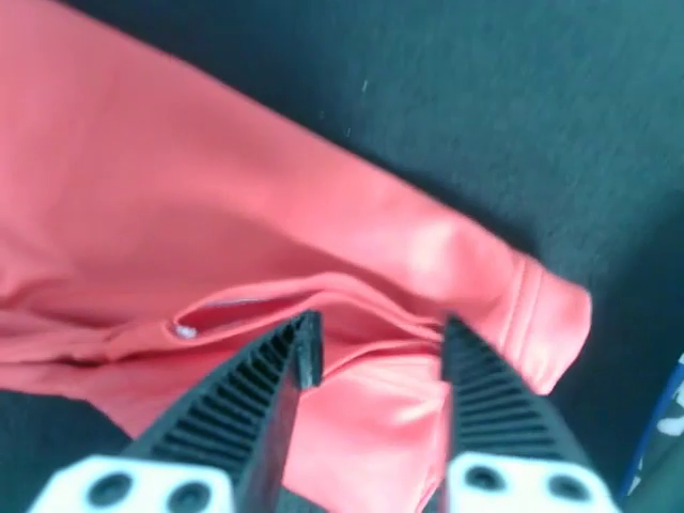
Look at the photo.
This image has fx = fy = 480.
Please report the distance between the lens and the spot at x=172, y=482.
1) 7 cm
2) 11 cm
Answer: 1
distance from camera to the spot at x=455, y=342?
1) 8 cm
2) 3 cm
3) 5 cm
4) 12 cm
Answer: 4
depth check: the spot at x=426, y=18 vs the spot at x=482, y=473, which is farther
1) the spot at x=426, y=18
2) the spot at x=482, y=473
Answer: 1
